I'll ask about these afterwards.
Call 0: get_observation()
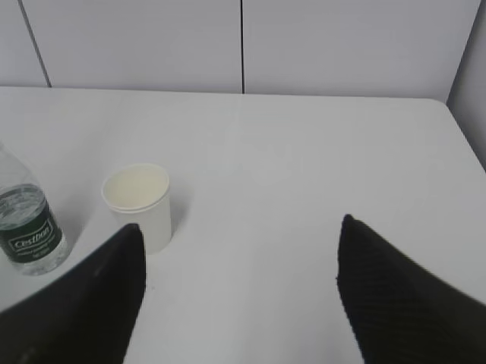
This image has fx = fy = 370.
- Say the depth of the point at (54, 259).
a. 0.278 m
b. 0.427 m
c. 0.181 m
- b.
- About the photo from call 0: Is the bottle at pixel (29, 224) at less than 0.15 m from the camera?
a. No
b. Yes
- a.
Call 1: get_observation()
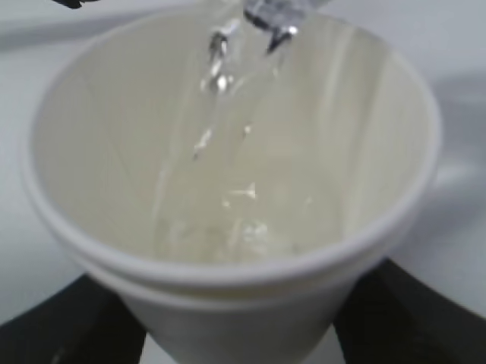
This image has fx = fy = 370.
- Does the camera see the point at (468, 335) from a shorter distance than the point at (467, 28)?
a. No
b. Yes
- b.
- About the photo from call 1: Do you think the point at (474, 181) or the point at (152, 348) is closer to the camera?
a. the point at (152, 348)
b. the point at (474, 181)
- a.
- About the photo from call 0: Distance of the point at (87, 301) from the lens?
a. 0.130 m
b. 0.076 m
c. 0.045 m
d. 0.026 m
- b.
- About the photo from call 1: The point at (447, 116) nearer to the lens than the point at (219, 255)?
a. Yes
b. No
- b.
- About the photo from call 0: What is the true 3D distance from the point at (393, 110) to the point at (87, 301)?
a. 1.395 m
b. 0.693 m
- b.
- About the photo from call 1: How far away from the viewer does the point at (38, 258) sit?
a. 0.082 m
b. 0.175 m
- b.
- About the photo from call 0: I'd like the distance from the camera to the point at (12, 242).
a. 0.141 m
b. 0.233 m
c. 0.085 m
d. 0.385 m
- d.
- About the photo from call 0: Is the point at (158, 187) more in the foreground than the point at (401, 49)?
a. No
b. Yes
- b.
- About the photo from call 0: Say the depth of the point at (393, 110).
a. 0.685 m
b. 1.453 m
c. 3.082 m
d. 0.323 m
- a.
